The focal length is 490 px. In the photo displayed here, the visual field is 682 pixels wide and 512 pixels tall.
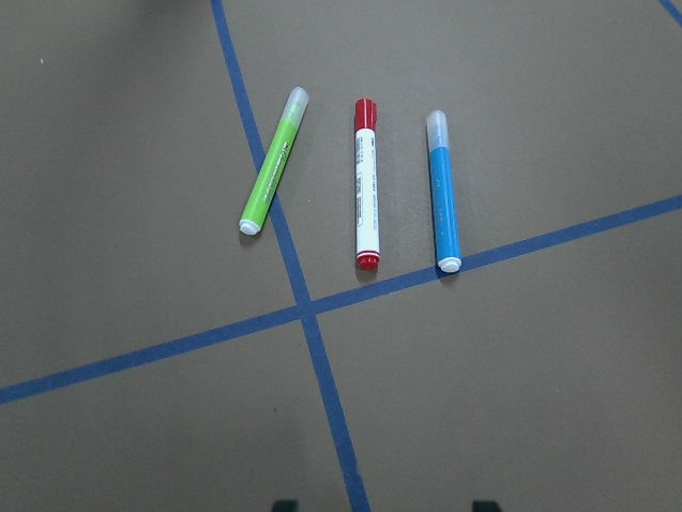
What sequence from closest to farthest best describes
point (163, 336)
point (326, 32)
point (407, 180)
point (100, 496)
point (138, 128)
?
point (100, 496) → point (163, 336) → point (407, 180) → point (138, 128) → point (326, 32)

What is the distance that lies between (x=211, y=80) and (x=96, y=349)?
0.778ft

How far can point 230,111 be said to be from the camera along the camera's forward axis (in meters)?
0.404

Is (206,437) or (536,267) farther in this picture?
(536,267)

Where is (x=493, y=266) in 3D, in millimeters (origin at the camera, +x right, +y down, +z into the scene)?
(105, 7, 340)

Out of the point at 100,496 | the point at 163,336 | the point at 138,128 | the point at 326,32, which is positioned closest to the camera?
the point at 100,496

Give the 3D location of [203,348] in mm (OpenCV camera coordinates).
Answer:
(-88, 60, 318)

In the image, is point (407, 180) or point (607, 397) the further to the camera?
point (407, 180)

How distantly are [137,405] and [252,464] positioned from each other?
8.0 centimetres

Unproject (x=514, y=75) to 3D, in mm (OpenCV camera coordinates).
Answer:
(146, -152, 416)

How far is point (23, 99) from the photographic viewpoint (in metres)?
0.415

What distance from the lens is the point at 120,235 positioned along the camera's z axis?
1.167 feet

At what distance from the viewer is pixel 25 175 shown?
0.380 metres

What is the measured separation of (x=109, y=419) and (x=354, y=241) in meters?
0.193

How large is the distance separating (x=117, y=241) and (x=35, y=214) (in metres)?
0.069

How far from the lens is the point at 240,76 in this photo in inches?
16.58

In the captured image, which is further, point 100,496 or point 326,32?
point 326,32

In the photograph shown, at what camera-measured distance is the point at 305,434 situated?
29.4 cm

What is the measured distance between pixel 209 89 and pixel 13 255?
197 mm

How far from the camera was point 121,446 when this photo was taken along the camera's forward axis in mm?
293

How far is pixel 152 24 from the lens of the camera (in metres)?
0.452

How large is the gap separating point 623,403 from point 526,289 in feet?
0.289

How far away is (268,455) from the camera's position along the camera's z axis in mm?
289
